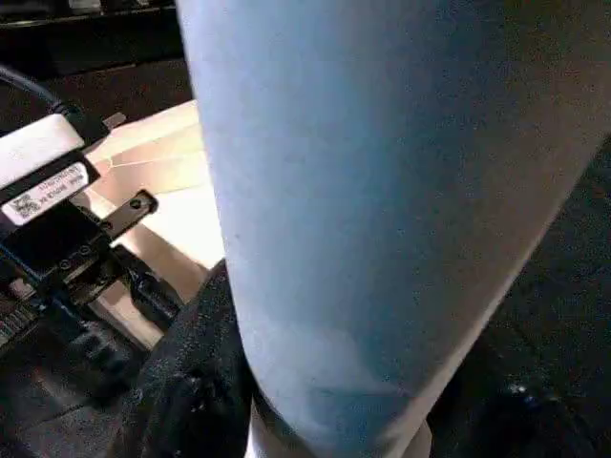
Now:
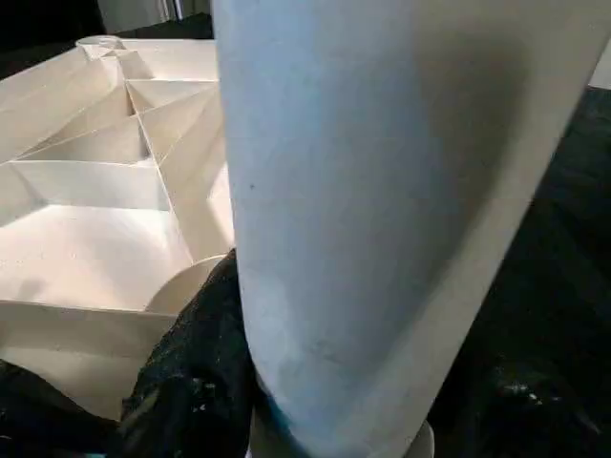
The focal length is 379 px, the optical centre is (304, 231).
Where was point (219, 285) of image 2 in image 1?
on the gripper
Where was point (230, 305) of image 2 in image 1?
on the gripper
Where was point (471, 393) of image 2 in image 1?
on the gripper
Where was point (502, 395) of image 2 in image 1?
on the gripper
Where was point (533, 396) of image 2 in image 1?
on the gripper
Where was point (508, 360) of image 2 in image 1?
on the gripper
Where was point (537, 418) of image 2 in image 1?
on the gripper
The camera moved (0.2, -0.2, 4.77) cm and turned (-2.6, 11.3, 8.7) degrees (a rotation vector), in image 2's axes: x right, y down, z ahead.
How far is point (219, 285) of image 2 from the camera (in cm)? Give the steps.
In image 1: it moves with the camera, so can't triangulate
Depth by eye: about 8.2 cm
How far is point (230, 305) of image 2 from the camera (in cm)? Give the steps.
In image 1: it moves with the camera, so can't triangulate
Depth by eye: about 7.7 cm
